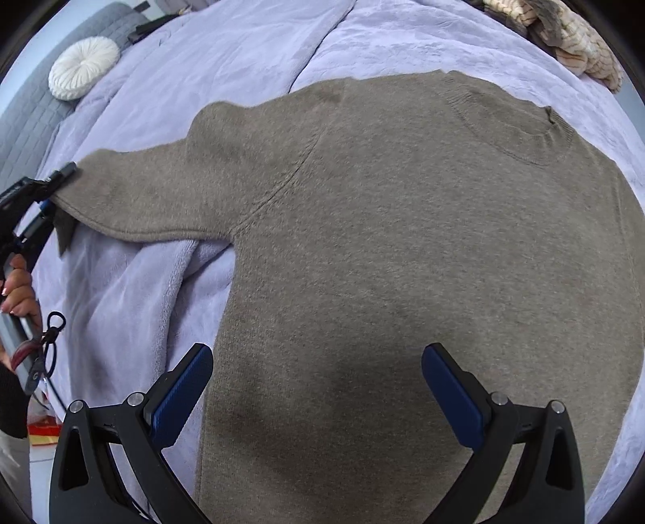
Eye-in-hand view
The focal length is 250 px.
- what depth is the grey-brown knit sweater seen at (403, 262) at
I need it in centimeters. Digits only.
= 13.4
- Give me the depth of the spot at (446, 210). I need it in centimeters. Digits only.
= 13.5
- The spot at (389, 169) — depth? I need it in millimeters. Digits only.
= 146
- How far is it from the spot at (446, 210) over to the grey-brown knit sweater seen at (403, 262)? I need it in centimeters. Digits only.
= 4.5
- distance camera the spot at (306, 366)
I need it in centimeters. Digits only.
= 13.1
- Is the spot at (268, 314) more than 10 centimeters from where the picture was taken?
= yes
